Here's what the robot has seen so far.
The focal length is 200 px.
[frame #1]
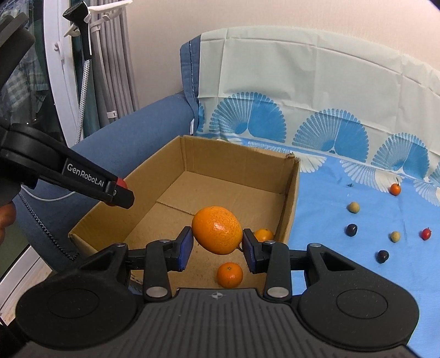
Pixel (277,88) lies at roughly 23.0 inches from the camera.
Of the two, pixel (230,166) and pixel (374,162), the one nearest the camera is pixel (230,166).
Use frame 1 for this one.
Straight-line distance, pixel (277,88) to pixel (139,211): 21.1 inches.
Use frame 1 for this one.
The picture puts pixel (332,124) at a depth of 22.4 inches.
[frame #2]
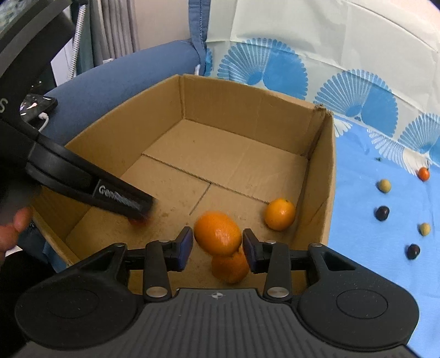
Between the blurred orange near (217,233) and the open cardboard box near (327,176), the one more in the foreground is the blurred orange.
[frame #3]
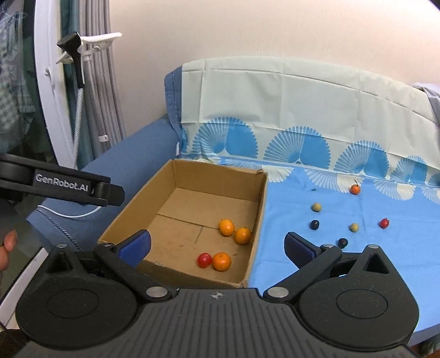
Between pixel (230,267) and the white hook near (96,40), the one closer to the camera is pixel (230,267).
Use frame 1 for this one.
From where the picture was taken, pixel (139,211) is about 15.3 inches away.
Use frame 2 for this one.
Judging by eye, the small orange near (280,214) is 9.0 inches from the camera.
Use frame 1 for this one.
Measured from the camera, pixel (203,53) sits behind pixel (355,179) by 4.0 inches.
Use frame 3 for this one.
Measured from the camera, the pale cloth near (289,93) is 26.9 inches away.
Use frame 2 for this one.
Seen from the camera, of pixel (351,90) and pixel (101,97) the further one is pixel (351,90).
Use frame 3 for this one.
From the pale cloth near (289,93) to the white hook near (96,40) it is 30.8 inches.
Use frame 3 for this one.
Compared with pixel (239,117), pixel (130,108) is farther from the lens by 11.9 inches.
